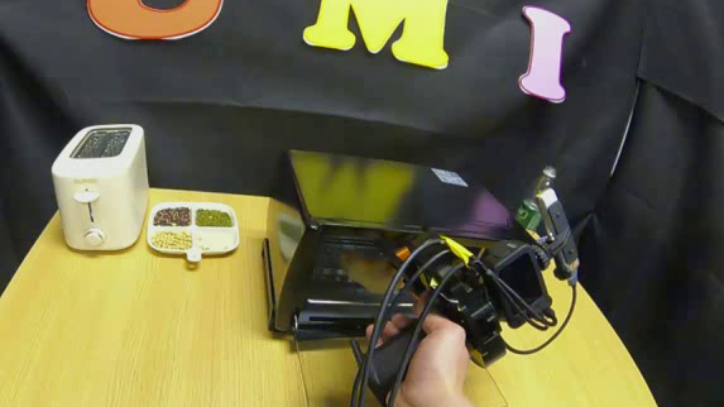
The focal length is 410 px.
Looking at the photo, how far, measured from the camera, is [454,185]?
1.942 ft

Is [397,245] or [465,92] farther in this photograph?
[465,92]

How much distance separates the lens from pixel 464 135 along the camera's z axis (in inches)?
37.83

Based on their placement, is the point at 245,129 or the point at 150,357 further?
the point at 245,129

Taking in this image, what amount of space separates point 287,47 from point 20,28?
52.0 cm

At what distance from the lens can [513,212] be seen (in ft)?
3.637

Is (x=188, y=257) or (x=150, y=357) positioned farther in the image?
(x=188, y=257)

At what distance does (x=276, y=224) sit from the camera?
0.534 meters

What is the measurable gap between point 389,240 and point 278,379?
21.2 centimetres

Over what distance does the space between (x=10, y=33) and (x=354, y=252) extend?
73.9cm

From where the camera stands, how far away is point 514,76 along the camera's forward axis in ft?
3.034

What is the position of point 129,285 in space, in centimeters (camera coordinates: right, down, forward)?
(-29.9, 11.8, 45.1)

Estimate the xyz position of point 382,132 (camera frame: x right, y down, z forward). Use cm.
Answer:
(5.1, -17.9, 89.3)

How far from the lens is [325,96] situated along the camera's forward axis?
0.821m

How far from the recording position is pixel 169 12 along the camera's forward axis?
0.613 m

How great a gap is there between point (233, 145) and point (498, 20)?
731mm

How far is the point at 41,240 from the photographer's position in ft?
1.510

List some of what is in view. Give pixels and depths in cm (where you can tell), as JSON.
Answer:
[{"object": "bottle", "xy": [531, 205]}, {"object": "wooden table", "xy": [142, 363], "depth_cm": 35.3}, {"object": "black electric oven", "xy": [375, 230], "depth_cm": 41.2}, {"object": "white toaster", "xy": [97, 186], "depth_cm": 43.3}]
